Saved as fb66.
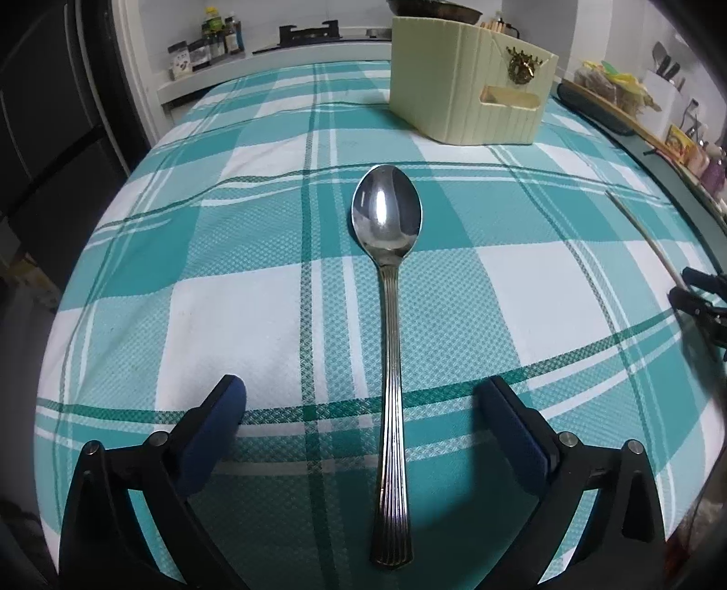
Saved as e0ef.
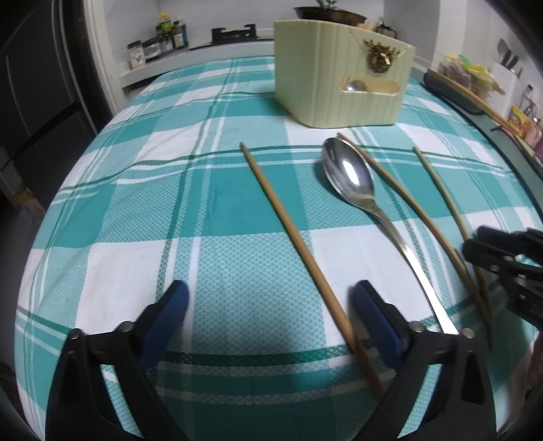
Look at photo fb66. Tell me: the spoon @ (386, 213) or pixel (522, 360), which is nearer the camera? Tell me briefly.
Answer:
Pixel (522, 360) is closer.
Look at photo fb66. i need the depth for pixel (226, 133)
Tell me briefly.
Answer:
The depth is 0.261 m.
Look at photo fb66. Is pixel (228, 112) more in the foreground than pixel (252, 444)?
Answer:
no
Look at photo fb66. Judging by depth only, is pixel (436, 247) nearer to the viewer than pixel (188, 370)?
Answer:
no
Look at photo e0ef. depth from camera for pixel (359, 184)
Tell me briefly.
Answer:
Around 0.144 m.
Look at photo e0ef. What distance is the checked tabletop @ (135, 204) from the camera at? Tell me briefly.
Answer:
It's about 0.156 m away.
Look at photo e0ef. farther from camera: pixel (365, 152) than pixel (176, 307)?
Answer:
yes
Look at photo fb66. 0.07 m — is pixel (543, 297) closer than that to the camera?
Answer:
no
